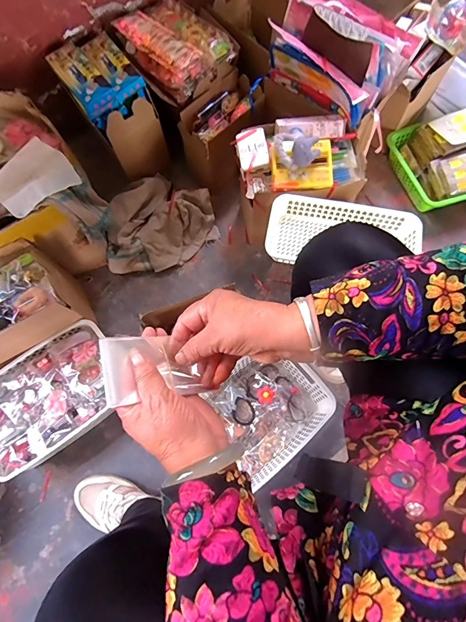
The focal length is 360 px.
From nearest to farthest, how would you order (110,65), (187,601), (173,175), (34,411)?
(187,601) < (34,411) < (110,65) < (173,175)

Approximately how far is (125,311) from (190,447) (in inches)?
24.36

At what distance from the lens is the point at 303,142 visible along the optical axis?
0.638m

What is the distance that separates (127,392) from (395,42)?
805 millimetres

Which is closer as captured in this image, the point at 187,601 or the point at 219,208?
the point at 187,601

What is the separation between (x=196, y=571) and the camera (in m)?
0.256

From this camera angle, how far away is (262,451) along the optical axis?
0.714 meters

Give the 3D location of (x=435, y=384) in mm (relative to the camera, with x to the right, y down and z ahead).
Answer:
(213, 77, 375)

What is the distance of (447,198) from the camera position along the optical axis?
2.850 ft

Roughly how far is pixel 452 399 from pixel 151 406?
23.2cm

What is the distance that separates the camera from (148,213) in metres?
0.871

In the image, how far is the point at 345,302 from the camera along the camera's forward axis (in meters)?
0.297

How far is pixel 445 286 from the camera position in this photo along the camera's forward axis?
28.5 cm

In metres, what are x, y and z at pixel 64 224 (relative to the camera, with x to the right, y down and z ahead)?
(-0.332, -0.170, 0.701)

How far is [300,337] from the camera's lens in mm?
299

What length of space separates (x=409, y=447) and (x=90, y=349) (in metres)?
0.629

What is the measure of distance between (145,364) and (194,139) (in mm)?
664

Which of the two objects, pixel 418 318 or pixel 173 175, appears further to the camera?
pixel 173 175

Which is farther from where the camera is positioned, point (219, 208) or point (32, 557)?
point (219, 208)

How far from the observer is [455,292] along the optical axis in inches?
11.13

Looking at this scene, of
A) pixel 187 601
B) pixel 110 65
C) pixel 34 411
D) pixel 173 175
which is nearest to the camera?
pixel 187 601

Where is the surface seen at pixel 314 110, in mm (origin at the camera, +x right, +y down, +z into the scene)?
(180, -446, 794)

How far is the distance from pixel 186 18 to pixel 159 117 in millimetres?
237
